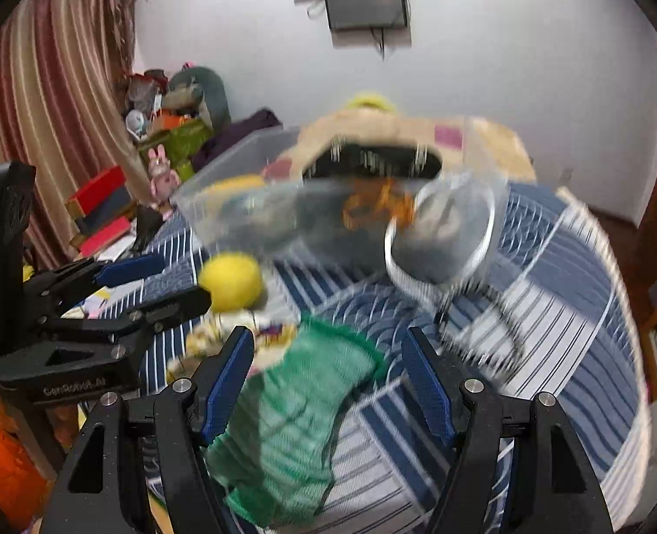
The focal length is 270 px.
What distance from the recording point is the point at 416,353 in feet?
0.308

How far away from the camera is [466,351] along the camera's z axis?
0.136 meters

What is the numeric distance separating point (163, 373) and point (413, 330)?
0.182 m

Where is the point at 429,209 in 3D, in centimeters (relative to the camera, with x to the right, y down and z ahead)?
(5.4, -3.1, 13.6)

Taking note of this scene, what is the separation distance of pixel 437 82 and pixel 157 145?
1.605 m

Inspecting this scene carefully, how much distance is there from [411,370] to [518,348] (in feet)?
0.279

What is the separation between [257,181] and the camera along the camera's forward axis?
0.262m

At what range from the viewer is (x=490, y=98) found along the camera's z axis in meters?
1.027

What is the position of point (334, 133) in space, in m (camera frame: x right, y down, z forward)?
(0.018, -0.370, 0.686)

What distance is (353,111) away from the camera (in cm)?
71.6

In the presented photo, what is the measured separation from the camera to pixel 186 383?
72 millimetres

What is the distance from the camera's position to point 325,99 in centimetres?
132.6

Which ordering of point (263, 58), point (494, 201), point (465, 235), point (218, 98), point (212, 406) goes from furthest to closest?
point (218, 98)
point (263, 58)
point (465, 235)
point (494, 201)
point (212, 406)

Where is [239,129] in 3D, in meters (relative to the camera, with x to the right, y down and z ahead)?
(-0.261, -0.405, 0.693)

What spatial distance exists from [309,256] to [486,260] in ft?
0.406

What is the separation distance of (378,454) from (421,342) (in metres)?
0.064

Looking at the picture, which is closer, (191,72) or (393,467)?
(393,467)

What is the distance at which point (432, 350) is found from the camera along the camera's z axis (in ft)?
0.302

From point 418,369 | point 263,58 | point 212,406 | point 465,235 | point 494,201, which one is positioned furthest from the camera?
point 263,58

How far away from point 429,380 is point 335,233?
0.116 m

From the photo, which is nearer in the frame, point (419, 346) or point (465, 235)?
point (419, 346)

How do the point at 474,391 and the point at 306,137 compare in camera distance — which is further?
the point at 306,137

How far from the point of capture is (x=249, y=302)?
0.180m
